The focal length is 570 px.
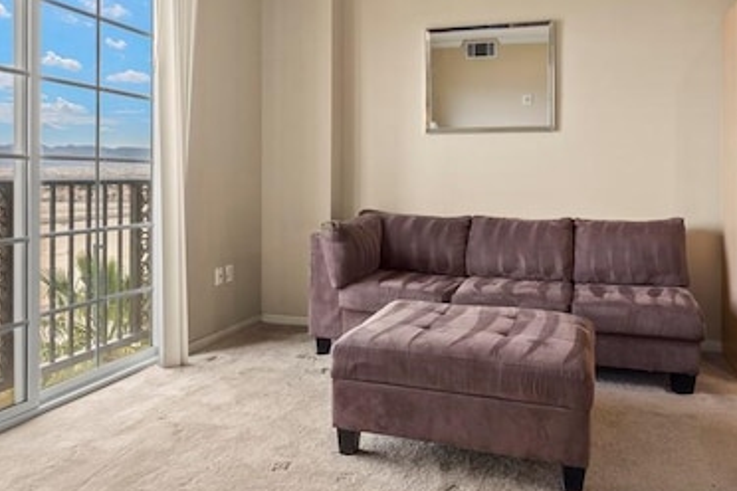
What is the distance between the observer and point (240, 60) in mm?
3943

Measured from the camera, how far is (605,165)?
3.62m

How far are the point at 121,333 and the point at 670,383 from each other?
118 inches

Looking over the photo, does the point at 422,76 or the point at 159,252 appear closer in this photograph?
the point at 159,252

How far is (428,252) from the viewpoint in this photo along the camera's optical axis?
3.72m

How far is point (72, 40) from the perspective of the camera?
2918mm

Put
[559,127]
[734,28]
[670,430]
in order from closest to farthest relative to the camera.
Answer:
[670,430] → [734,28] → [559,127]

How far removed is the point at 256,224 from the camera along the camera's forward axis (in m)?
4.25

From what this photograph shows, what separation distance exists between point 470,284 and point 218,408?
4.94 ft

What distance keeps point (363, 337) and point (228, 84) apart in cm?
233

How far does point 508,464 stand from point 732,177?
7.22 ft

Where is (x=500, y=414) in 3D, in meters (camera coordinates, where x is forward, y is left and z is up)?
(2.01, -0.47, -0.58)

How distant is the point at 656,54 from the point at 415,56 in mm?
1619

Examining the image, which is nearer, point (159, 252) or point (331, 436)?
point (331, 436)

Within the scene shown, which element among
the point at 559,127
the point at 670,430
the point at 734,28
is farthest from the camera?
the point at 559,127

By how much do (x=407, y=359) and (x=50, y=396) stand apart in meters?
1.82

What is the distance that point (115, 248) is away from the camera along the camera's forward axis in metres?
3.33

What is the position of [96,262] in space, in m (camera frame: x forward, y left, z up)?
(3.21, 1.45, -0.07)

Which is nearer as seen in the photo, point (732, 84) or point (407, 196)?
point (732, 84)

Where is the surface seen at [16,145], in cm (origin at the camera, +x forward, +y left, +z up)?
(264, 156, 46)

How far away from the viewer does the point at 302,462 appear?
88.2 inches

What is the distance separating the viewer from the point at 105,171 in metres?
3.19

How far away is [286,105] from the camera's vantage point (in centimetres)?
416
